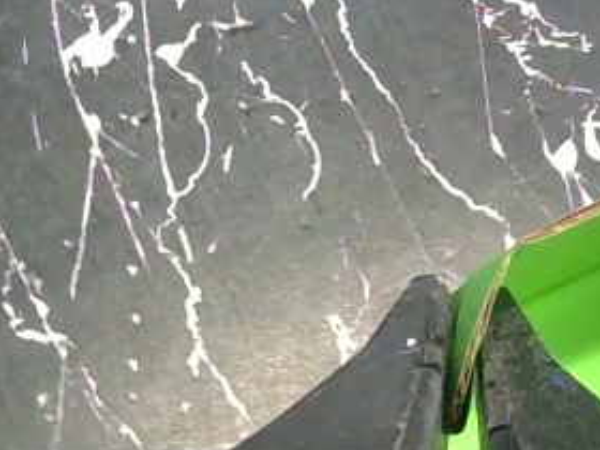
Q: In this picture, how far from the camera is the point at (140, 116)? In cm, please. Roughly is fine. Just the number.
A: 24
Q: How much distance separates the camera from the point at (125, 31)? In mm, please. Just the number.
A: 245
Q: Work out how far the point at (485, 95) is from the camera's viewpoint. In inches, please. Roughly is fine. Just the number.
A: 10
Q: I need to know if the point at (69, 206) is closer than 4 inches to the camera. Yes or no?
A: No
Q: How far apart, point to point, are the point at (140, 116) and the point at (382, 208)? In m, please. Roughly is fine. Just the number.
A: 0.06
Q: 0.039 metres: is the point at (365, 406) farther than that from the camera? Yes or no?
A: Yes
